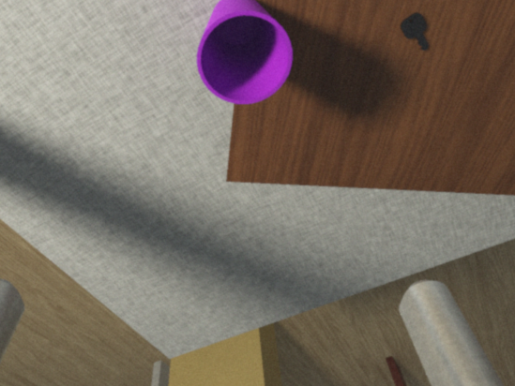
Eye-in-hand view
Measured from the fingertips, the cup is 32.0 cm away.
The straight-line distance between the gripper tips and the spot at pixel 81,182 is 43.2 cm.
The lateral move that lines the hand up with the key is 18.8 cm to the right.
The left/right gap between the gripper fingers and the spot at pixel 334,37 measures 11.3 cm to the right.
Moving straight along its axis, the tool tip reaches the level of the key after 33.4 cm.
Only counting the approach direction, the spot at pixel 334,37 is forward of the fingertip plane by 33.6 cm.
